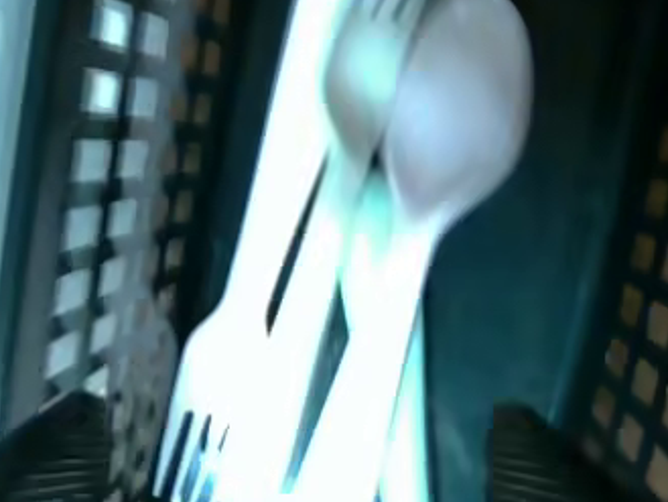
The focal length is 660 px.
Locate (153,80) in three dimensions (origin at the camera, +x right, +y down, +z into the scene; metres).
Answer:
(-0.036, -0.034, 0.126)

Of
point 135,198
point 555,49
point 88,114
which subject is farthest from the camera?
point 555,49

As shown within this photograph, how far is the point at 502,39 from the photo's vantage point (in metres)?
0.15

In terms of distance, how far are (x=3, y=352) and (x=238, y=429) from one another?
0.08 metres

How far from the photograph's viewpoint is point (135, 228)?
0.445 ft

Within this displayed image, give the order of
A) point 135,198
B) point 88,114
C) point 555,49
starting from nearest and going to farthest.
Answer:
1. point 88,114
2. point 135,198
3. point 555,49

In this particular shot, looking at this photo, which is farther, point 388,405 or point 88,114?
point 388,405

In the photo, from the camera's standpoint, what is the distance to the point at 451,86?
0.492 ft

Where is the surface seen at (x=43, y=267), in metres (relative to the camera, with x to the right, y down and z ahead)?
(-0.048, 0.003, 0.106)

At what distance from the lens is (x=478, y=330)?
171mm

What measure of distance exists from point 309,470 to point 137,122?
0.323 feet

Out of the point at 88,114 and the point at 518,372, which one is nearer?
the point at 88,114

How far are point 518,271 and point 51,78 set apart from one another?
11.8cm

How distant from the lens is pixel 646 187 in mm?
152

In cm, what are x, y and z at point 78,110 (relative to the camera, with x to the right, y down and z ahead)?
(-4.2, -2.3, 10.4)

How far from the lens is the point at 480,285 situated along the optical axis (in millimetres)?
170

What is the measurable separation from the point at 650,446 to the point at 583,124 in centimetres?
7.2

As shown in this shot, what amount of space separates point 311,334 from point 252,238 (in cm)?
2.8

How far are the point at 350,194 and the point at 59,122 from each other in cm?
7.7

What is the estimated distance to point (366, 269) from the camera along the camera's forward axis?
162mm

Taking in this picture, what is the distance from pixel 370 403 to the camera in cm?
16.5

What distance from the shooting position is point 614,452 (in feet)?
0.50
